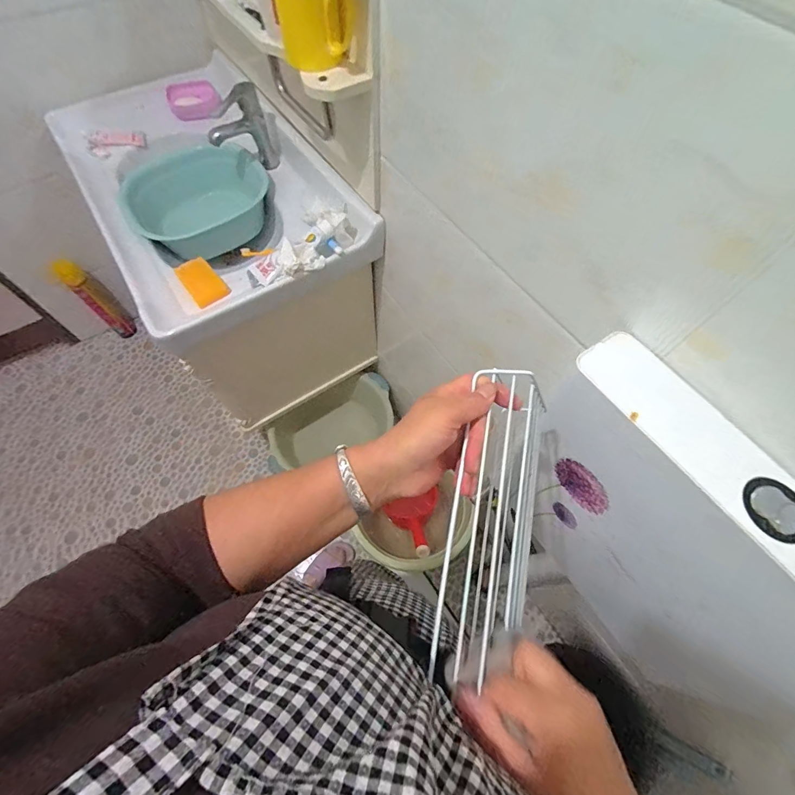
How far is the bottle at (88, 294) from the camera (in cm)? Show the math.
Edges: (56, 260), (136, 333)
Physical size ≈ 37.7 cm
Size in the image = √((136 − 56)² + (333 − 260)²) = 108 px
Focal length ≈ 390 px
Depth = focal length × physical size / size in the image = 390 × 37.7 / 108 = 136.1 cm
